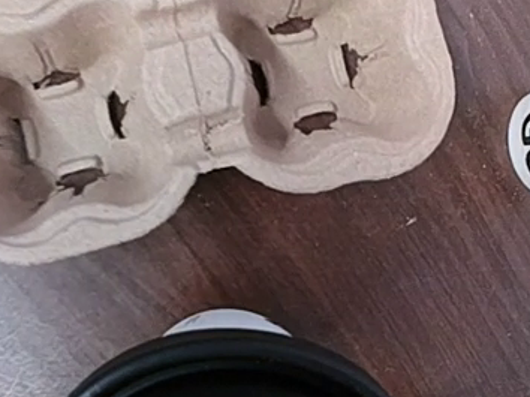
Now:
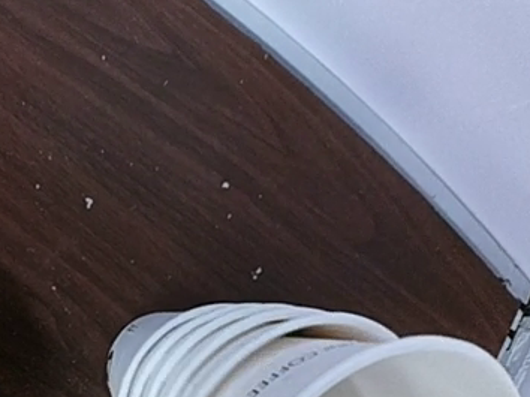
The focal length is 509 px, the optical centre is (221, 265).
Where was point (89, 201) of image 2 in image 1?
out of view
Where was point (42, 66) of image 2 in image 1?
out of view
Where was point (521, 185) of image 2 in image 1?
out of view
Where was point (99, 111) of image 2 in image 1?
out of view
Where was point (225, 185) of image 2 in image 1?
out of view
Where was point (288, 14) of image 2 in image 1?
out of view
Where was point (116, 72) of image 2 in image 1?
out of view
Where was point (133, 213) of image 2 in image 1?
out of view
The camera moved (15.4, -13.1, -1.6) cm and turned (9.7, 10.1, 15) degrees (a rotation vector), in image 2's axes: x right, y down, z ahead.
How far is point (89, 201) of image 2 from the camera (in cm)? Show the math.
Same point in image 1: out of view, so can't triangulate
Depth ≈ 29.3 cm
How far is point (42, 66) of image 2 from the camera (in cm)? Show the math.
Same point in image 1: out of view, so can't triangulate
Depth ≈ 28.8 cm
